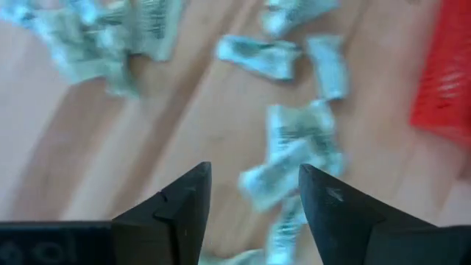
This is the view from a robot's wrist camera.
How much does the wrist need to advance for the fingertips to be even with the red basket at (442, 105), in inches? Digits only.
2.4
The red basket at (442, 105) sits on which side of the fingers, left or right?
right
